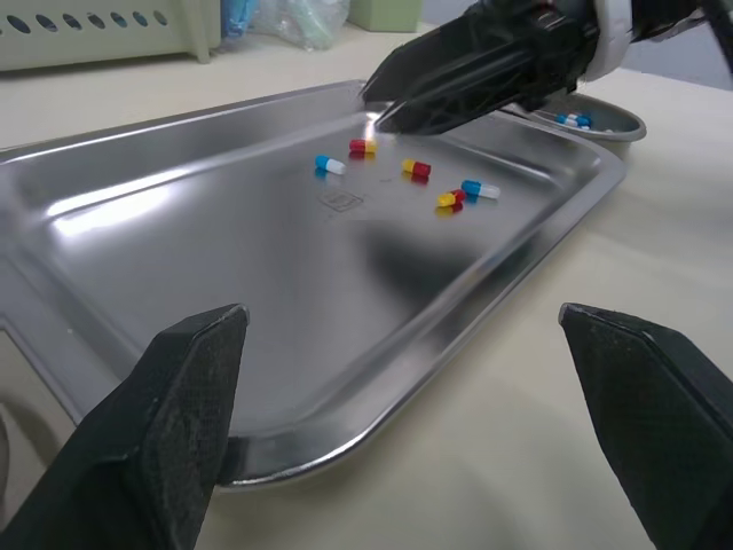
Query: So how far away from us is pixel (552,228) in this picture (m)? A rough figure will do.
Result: 0.20 metres
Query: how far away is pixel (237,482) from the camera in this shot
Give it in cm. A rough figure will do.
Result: 9 centimetres
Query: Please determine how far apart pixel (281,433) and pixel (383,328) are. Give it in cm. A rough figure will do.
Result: 7 centimetres
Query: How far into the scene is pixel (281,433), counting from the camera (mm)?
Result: 103 millimetres
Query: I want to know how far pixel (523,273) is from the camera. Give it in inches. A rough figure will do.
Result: 7 inches
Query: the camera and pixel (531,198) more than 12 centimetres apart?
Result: yes
